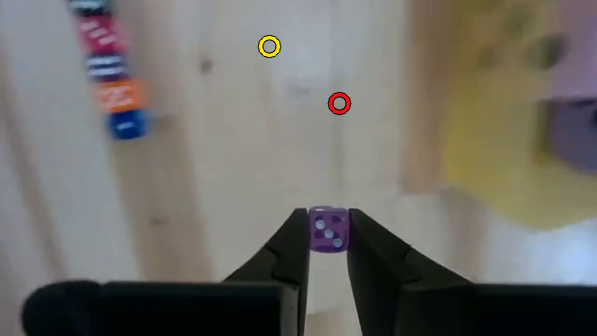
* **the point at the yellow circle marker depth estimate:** 17 centimetres.
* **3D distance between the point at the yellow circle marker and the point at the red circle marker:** 5 centimetres.
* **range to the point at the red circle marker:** 19 centimetres.
